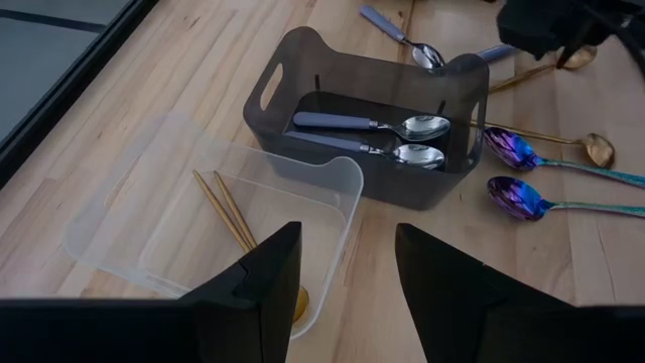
Q: If a loop walks image rows from top to bottom, which of the slim bluish-silver handle @ <305, 119> or the teal handle @ <630, 176> does it hit first?
A: The slim bluish-silver handle.
Q: Working rightmost-first in the camera view, which should be grasped before the other, the slim bluish-silver handle @ <305, 119> or the teal handle @ <630, 176>?
A: The teal handle.
Q: If the picture were rotated 90 degrees clockwise, would the teal handle @ <630, 176> appear above or below the slim bluish-silver handle @ <305, 119>?
A: Below.
